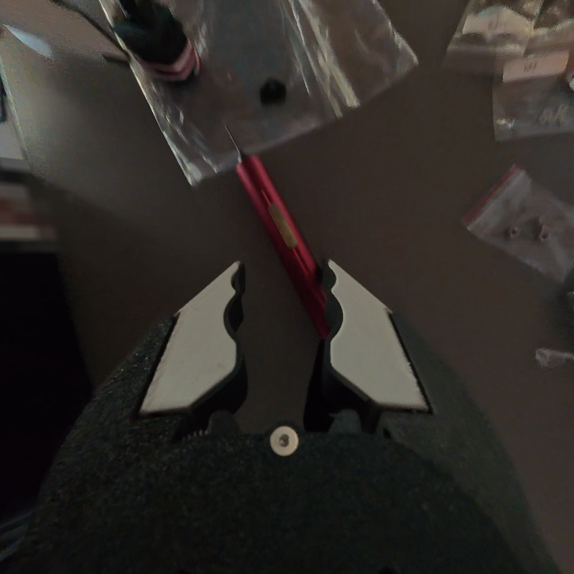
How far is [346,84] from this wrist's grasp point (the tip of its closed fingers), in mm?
130

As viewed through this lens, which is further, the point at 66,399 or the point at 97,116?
the point at 97,116

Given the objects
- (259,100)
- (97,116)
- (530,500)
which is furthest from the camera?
(97,116)

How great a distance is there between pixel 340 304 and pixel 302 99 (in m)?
0.157

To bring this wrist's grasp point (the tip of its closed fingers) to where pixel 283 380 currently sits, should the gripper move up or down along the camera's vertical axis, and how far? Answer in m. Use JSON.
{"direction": "down", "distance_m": 0.077}

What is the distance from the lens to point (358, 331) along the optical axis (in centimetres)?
8.4

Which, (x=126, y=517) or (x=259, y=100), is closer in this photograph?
(x=126, y=517)

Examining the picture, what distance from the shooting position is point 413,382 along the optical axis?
0.068m

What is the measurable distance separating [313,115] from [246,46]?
7.9cm

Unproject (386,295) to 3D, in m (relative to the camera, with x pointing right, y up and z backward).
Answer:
(0.063, -0.005, -0.152)

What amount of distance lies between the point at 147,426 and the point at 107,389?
1.9cm

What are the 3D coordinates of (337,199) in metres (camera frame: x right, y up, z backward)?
(0.034, 0.058, -0.161)

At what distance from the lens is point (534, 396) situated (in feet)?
0.439

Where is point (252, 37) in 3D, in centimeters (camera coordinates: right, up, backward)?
(-2.6, 18.6, -18.0)

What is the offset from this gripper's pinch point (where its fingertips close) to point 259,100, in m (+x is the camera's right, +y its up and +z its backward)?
(-0.019, 0.121, -0.023)

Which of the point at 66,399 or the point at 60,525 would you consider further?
the point at 66,399

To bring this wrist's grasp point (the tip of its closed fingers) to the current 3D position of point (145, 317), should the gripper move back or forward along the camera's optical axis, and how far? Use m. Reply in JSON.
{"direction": "forward", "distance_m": 0.031}

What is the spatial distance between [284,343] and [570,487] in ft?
0.563

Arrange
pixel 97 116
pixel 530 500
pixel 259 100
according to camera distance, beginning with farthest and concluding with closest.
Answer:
pixel 97 116, pixel 259 100, pixel 530 500

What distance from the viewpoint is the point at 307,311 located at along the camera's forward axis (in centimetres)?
15.8

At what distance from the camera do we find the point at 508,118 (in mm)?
144

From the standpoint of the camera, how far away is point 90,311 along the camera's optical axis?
0.633 feet

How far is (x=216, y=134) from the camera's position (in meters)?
0.181

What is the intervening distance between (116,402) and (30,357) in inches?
7.02

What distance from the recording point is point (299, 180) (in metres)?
0.167

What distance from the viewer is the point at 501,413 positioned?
0.137 metres

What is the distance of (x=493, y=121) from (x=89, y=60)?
0.317 metres
